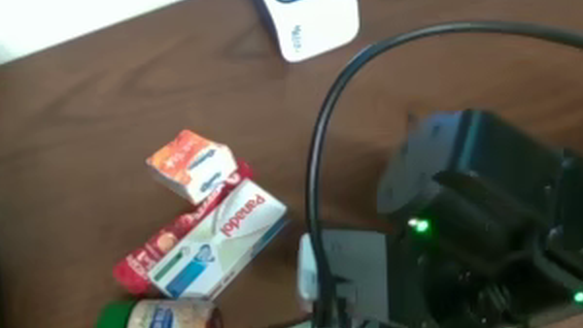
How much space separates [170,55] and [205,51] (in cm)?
3.9

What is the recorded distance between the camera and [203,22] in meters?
0.713

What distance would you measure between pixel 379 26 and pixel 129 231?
13.50 inches

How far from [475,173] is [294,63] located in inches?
16.86

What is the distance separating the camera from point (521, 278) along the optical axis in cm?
30.0

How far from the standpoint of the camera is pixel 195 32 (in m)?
0.706

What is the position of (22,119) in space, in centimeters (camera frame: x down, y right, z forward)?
(-4.7, -28.2, 65.8)

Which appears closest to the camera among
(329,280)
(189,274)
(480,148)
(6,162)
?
(480,148)

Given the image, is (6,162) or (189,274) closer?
(189,274)

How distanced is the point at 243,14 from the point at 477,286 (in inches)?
18.72

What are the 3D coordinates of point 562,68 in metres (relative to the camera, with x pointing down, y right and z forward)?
(-0.096, 0.273, 0.636)

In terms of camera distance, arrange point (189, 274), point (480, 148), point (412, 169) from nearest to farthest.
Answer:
point (480, 148) < point (412, 169) < point (189, 274)

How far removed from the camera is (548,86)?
62.5 centimetres

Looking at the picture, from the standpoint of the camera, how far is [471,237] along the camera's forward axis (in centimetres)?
28.4

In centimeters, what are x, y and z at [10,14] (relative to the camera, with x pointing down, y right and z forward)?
(-15.9, -29.8, 66.6)

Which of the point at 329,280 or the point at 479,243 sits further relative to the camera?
the point at 329,280

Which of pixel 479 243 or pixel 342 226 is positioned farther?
pixel 342 226

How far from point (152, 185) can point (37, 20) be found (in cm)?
24.4

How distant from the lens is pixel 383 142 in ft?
1.984

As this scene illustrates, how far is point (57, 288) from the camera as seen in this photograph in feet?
1.802

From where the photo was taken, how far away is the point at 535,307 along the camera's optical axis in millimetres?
305

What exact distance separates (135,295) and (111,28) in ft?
1.092

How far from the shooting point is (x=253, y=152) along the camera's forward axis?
2.002 feet
